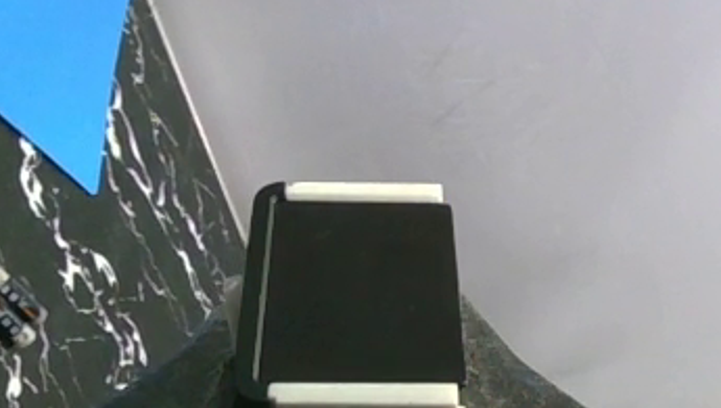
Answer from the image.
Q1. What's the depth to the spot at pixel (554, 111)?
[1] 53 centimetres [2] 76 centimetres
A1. [2] 76 centimetres

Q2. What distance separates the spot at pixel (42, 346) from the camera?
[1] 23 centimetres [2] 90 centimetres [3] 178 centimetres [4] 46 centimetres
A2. [4] 46 centimetres

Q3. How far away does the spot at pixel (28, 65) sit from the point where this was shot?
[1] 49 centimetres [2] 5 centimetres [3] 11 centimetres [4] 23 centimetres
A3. [1] 49 centimetres

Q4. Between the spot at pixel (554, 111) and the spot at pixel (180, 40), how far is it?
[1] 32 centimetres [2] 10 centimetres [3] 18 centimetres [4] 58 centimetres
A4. [1] 32 centimetres

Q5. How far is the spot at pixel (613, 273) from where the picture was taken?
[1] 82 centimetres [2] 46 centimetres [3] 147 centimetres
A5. [1] 82 centimetres

